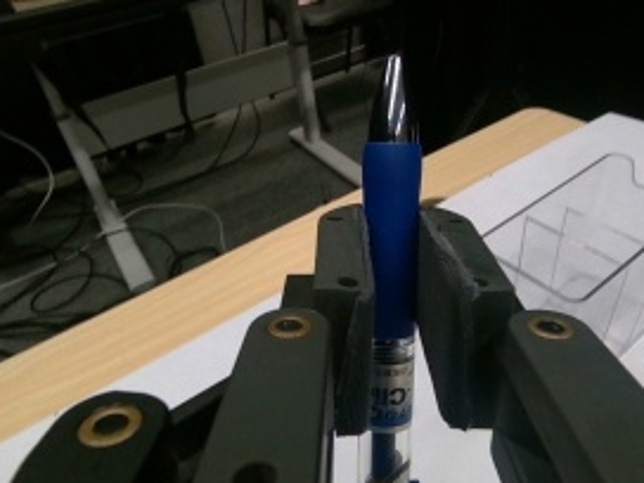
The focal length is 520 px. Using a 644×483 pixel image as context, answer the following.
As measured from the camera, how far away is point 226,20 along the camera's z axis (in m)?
1.831

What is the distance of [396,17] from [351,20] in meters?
0.200

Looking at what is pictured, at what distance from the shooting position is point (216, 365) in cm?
35.1

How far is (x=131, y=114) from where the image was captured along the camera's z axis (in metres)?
1.533

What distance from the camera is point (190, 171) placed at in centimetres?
190.1

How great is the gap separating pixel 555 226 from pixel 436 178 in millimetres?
239

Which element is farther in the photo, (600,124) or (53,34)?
(53,34)

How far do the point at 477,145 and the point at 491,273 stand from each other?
532mm

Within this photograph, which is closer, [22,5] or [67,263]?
[22,5]

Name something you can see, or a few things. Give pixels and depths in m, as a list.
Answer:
- organizer (595, 247): 0.322 m
- blue pen (391, 185): 0.101 m

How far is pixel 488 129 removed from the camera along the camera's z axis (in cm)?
60.2

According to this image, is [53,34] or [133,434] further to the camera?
[53,34]

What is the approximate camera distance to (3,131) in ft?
5.691

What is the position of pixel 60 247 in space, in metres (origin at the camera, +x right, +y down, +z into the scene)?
(-0.799, 0.019, 1.624)

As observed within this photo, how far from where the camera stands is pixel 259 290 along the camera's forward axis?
43.3cm

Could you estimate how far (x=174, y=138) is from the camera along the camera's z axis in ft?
6.906

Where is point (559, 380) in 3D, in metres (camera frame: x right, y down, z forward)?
(0.029, 0.017, 0.061)

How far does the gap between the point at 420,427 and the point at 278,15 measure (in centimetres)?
183.3
